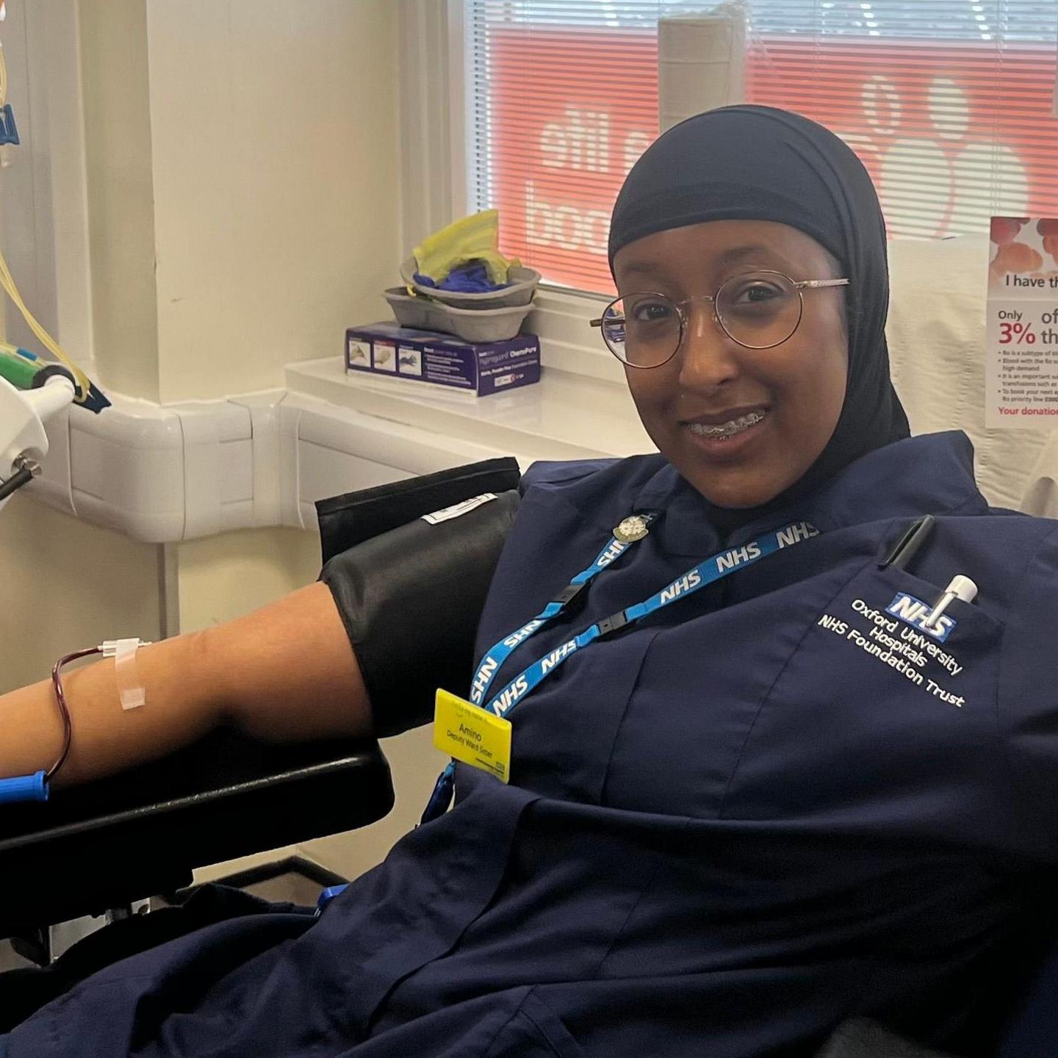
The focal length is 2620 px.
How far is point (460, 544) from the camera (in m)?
1.58
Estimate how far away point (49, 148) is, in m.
2.36
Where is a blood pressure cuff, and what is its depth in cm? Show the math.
Pixel: (416, 580)
Edge pixels: (378, 733), (446, 471)
Apparent span = √((446 − 378)² + (733 − 471)²) = 271 px
Actual span ≈ 16.2 cm
Distance = focal length × actual span ÷ apparent span = 2620 × 16.2 ÷ 271 = 156.6 cm
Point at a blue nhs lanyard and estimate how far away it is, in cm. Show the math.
Pixel: (602, 627)
Edge pixels: (425, 808), (805, 522)
Apparent span = √((805 − 425)² + (808 − 522)²) = 476 px
Actual span ≈ 25.8 cm
Distance = focal length × actual span ÷ apparent span = 2620 × 25.8 ÷ 476 = 142.0 cm
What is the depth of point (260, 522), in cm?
235.5
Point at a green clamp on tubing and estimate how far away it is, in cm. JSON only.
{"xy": [18, 367], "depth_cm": 193.3}
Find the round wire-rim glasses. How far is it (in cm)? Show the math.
Pixel: (732, 307)
Edge pixels: (602, 336), (846, 285)
Apparent span = √((846 − 602)² + (336 − 285)²) = 249 px
Actual span ≈ 13.4 cm
Distance = focal length × actual span ÷ apparent span = 2620 × 13.4 ÷ 249 = 141.0 cm
